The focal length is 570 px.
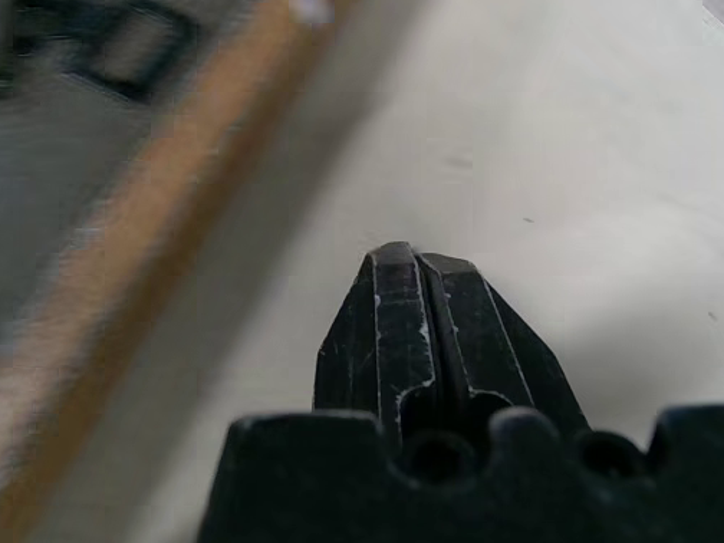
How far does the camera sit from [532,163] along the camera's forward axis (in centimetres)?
13.2

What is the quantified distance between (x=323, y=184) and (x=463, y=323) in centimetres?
5.7

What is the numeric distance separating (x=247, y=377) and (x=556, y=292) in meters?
0.067

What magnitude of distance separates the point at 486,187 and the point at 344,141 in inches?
1.33

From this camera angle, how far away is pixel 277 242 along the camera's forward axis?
11.4cm

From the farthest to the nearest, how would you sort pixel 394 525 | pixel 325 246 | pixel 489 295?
pixel 325 246
pixel 489 295
pixel 394 525

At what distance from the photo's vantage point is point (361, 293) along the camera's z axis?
0.081 meters

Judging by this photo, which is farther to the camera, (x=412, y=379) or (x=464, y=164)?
(x=464, y=164)

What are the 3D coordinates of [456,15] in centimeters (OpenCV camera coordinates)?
(2.3, -6.4, 13.8)

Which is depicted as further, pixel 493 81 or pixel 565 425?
pixel 493 81

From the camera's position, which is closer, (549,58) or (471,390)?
(471,390)

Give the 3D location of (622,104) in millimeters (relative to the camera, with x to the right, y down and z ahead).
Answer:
(60, -38, 126)

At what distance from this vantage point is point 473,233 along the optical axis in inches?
4.84

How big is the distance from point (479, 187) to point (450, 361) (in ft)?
0.216

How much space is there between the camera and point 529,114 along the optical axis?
135 mm

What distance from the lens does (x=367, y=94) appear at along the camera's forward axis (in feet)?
0.427

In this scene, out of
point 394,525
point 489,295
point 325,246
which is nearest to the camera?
point 394,525

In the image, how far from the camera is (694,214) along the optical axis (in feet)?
0.398

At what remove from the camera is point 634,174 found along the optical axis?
12.2 cm

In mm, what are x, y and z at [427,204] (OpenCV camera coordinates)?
(14, -15, 123)

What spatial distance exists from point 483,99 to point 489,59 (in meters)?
0.011

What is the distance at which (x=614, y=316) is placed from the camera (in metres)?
0.121
